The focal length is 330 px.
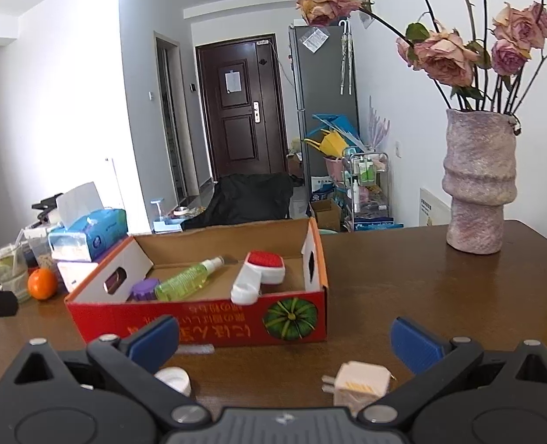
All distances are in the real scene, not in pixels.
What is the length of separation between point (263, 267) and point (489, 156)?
14.81 inches

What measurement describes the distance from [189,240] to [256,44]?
449.6 centimetres

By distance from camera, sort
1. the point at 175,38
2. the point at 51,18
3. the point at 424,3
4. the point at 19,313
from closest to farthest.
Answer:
1. the point at 19,313
2. the point at 424,3
3. the point at 51,18
4. the point at 175,38

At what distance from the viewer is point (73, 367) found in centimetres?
7.2

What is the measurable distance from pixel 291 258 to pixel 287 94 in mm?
4338

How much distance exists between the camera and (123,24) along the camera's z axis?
7.603ft

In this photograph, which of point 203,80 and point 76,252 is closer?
point 76,252

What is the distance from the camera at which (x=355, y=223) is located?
2009mm

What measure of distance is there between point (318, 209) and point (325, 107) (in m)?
1.08

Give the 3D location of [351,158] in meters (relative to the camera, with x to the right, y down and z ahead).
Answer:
(0.479, -0.395, 1.957)

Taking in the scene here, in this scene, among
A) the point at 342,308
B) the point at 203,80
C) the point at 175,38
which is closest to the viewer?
the point at 342,308

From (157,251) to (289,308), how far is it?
32.9 cm

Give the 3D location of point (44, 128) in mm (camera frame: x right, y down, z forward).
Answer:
(-2276, -961, 2557)

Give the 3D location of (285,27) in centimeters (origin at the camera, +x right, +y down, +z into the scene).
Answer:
(14.1, -279.8, 407.8)

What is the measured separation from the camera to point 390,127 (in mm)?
1857

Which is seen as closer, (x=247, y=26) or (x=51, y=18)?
(x=51, y=18)

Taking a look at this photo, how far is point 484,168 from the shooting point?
0.42 meters

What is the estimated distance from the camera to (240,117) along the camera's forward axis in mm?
4612

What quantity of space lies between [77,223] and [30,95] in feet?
10.37

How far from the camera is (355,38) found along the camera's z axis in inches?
96.54

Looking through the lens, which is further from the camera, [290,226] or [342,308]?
[290,226]

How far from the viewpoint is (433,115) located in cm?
121.3

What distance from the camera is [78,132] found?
2567 mm
